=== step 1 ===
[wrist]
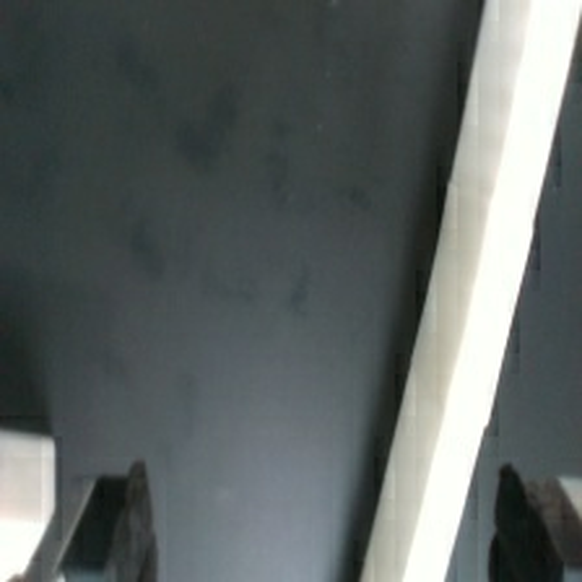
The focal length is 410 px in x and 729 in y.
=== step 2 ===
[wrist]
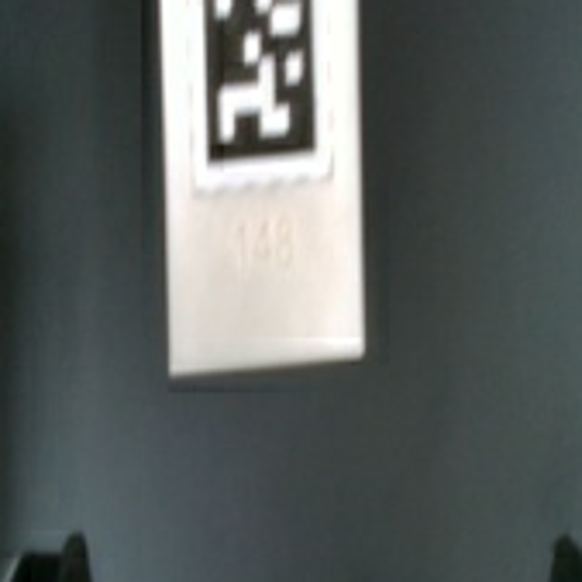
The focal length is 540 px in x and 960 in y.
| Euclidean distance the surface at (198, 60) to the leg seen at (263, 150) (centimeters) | 1.5 |
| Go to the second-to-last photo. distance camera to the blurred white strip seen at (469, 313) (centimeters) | 17.2 |
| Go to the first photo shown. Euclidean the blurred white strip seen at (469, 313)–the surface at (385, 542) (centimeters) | 7.8 |
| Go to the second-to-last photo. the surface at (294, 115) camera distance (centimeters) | 16.9 |
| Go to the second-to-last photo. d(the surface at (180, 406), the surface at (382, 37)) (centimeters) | 12.4 |
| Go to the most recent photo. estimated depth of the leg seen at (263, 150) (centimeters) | 9.8 |
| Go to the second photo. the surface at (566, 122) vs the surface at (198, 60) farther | surface at (566, 122) |
